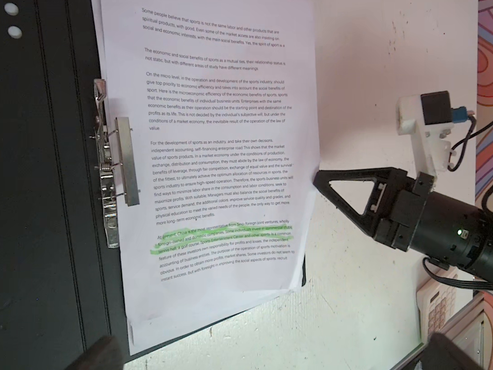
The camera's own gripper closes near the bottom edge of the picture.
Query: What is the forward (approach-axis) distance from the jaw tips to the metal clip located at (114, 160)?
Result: around 0.186 m
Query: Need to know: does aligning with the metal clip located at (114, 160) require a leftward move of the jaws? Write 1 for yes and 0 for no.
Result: 1
